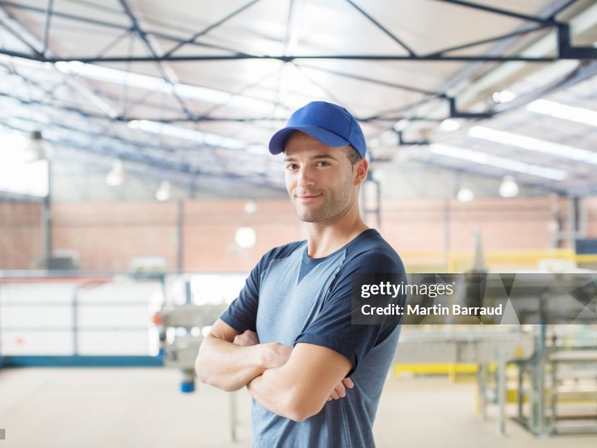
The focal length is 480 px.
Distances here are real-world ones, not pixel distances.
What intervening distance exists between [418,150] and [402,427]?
6389 millimetres

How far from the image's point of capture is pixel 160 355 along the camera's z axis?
6.25 m

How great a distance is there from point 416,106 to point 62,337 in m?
7.27

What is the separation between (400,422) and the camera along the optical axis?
15.6ft

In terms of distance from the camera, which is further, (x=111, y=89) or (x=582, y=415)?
(x=111, y=89)

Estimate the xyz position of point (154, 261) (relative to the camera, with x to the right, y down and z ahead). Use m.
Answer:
(-4.87, 1.27, 15.95)

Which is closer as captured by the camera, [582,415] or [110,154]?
[582,415]

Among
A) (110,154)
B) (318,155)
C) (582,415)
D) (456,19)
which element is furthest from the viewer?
(110,154)

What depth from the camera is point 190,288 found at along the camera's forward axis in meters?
6.72

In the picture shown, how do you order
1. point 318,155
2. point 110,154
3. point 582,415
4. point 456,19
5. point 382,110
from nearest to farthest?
point 318,155
point 456,19
point 582,415
point 382,110
point 110,154

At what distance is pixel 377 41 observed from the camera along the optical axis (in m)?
4.60

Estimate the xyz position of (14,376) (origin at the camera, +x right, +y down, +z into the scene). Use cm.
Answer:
(-351, 187, 580)

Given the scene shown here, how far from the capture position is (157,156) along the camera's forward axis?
49.7 ft

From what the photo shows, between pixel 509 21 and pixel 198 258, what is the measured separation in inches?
628

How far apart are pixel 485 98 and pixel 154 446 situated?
5.15 metres

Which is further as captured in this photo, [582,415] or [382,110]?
[382,110]

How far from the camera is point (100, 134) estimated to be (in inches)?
430

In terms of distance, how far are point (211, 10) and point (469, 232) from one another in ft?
53.3

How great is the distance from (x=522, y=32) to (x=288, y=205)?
1495 cm

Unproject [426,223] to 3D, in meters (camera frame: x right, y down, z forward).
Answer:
(4.96, -0.04, 18.66)

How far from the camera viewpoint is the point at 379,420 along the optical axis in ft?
15.8

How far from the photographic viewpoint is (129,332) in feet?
28.1

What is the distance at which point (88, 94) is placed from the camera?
8.70 m
